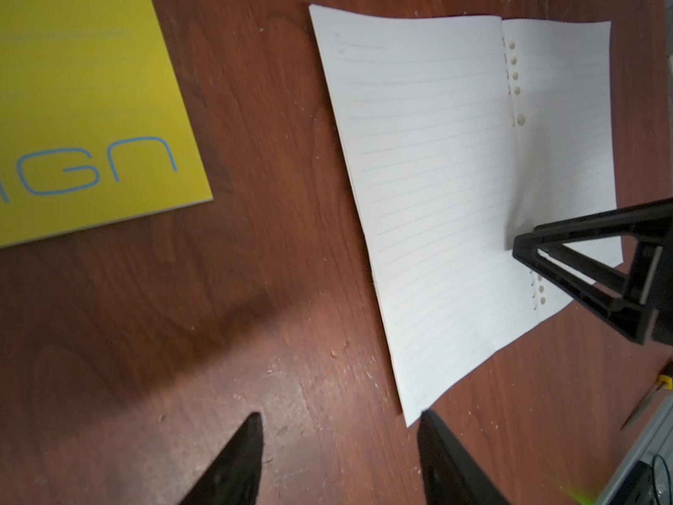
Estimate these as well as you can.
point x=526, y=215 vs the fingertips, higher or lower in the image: higher
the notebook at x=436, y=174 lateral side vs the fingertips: right
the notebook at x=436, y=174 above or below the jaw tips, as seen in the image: above
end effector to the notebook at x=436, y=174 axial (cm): 12
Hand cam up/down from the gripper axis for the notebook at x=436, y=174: up
